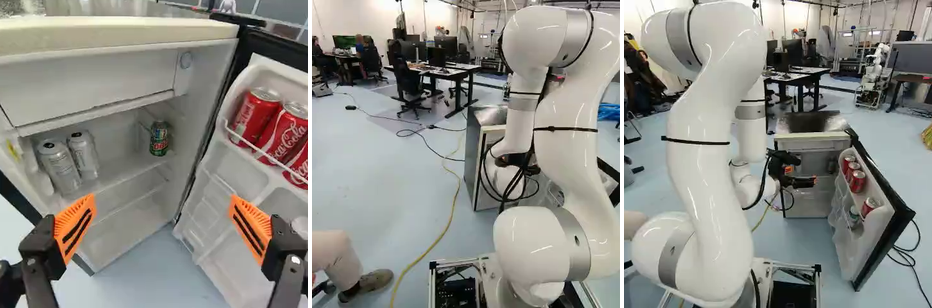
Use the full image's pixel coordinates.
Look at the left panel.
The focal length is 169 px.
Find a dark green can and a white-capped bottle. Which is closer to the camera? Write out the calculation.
Dark green can: at (159, 137), depth ≈ 54.7 cm
White-capped bottle: at (304, 228), depth ≈ 30.7 cm
Comparison: 30.7 < 54.7
Closer to the camera: white-capped bottle
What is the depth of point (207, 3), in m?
2.55
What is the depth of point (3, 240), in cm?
70.4
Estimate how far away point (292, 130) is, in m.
0.26
